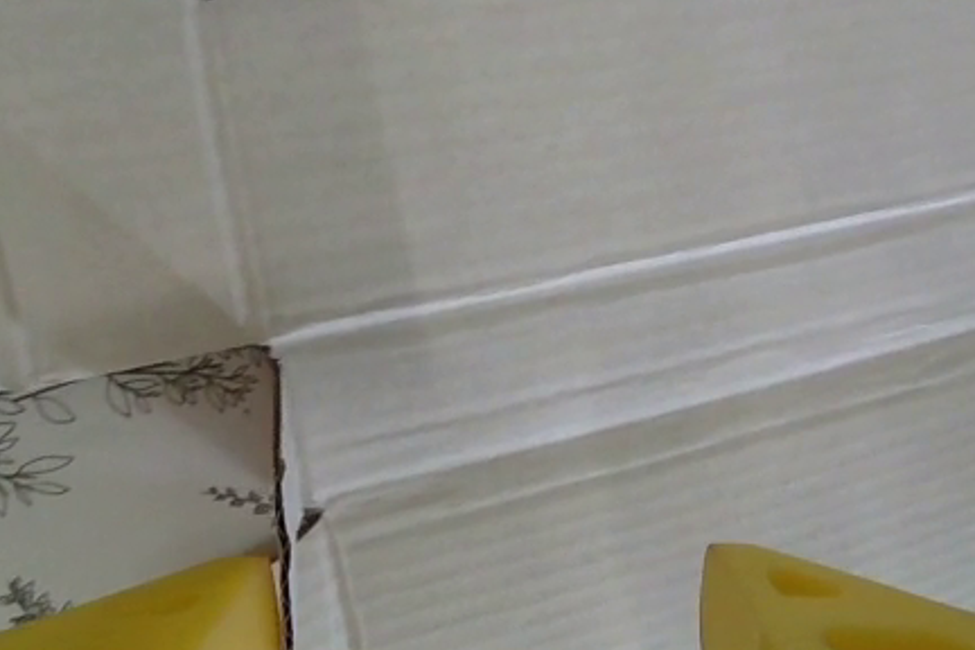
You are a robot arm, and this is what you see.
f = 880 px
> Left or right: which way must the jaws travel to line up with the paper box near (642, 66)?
Should be right.
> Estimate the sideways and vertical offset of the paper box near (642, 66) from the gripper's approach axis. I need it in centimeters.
Move 2.3cm right and 4.2cm up.
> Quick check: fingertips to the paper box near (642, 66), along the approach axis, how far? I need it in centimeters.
Roughly 6.0cm ahead of the tips.
